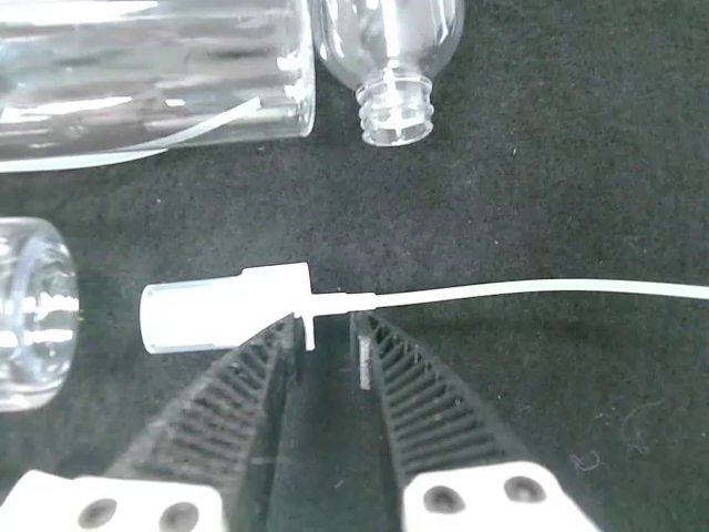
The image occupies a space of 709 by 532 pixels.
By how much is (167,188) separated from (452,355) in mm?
96

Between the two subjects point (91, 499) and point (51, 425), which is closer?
point (91, 499)

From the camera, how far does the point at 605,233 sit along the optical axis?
0.535 feet

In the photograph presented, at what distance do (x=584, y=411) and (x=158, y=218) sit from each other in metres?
0.139

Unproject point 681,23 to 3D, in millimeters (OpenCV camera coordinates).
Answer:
(119, -84, 178)

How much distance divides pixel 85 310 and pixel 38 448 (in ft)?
0.120

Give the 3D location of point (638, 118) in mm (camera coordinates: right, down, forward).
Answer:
(98, -48, 170)

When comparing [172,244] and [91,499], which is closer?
[91,499]

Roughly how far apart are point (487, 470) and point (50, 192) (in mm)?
130

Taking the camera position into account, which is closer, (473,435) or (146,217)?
(473,435)

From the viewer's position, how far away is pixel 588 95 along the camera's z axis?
0.168 meters

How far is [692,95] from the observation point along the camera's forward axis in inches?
6.86

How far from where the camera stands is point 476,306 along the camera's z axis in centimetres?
15.4

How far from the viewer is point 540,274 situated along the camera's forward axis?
0.158m

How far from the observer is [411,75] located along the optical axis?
0.449 feet

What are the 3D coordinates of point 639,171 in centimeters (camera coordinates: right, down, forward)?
(9.7, -2.9, 16.8)

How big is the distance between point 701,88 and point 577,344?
102 millimetres

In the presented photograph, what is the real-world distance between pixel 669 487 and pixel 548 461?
0.043m

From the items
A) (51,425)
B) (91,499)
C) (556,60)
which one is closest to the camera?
(91,499)

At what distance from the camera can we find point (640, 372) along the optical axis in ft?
0.525

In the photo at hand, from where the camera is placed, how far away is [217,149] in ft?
0.483

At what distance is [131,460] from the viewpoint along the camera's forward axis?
0.084 m

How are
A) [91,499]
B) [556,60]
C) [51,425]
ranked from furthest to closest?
[556,60], [51,425], [91,499]
